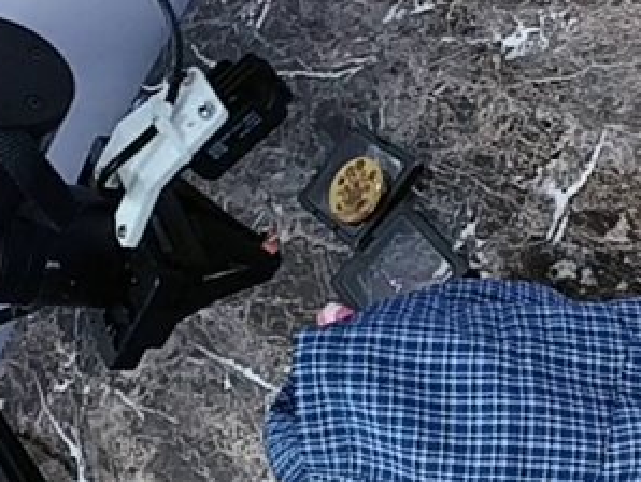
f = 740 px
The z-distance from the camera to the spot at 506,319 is 0.275 metres.
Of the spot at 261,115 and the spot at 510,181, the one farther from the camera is the spot at 510,181.
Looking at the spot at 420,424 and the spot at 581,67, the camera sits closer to the spot at 420,424.
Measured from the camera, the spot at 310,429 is 0.263 metres away.
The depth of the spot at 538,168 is 0.411 metres.
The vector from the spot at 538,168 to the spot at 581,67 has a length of 0.069 metres.
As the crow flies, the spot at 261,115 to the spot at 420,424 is 0.144 metres.
